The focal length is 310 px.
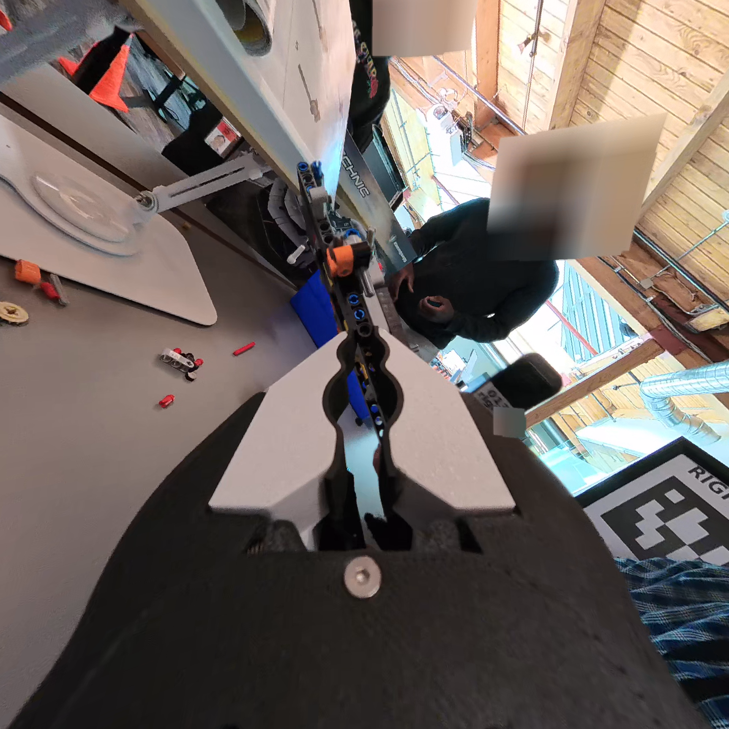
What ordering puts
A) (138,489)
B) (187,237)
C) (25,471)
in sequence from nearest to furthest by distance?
(25,471) → (138,489) → (187,237)

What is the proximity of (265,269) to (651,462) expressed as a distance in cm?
83.9

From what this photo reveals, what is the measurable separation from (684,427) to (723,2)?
382.8 cm

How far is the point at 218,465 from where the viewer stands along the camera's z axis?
0.072 meters

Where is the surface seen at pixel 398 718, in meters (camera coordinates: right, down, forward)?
(0.004, 0.042, 0.037)

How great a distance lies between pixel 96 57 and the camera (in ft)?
4.264

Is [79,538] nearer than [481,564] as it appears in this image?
No

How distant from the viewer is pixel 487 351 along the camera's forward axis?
4.982 meters

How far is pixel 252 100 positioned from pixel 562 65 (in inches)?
153.09

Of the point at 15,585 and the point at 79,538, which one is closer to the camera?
the point at 15,585

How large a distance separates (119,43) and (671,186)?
4110 millimetres

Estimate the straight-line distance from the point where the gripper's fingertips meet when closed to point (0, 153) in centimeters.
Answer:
29.8

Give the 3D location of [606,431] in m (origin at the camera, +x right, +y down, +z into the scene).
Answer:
(3.787, 1.049, 4.785)

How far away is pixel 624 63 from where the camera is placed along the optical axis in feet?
8.253

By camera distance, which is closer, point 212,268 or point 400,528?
point 400,528

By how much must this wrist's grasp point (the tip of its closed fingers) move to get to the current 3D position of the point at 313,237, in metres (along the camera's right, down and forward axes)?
(-0.026, -0.049, 0.005)

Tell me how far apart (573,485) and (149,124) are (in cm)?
676.1

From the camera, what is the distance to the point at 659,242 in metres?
3.237

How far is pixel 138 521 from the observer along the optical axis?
0.199ft

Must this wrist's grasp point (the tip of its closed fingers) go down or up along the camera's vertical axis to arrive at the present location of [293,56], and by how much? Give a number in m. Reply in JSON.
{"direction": "up", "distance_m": 0.228}

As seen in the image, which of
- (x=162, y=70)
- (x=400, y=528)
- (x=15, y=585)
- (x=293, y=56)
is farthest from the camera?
(x=162, y=70)

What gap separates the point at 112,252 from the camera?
24.9 centimetres

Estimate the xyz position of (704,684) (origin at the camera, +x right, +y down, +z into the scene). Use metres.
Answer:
(0.212, 0.199, 0.191)

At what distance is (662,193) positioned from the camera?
2.889m

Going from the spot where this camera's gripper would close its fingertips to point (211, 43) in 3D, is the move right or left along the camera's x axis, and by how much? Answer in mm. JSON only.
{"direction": "left", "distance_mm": 80}

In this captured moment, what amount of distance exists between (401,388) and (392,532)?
0.496 feet

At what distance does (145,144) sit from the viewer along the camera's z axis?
463mm
